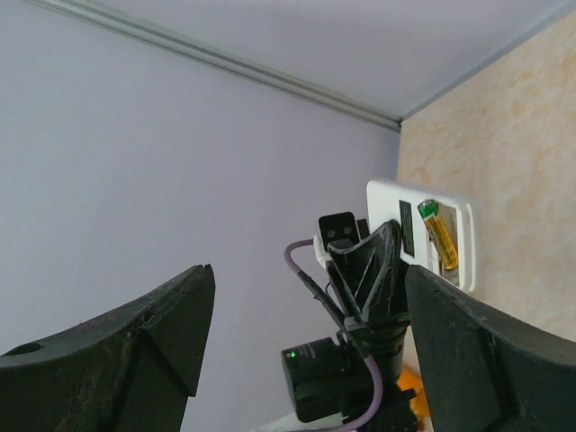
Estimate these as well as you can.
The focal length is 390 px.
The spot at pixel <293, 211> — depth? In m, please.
0.852 m

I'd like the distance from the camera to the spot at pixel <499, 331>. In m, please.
0.080 m

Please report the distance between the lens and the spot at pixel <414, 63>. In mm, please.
756 mm

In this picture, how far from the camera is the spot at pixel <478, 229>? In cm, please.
19.4 cm

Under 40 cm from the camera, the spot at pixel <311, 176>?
No

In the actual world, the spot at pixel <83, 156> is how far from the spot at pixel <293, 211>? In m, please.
0.415 m

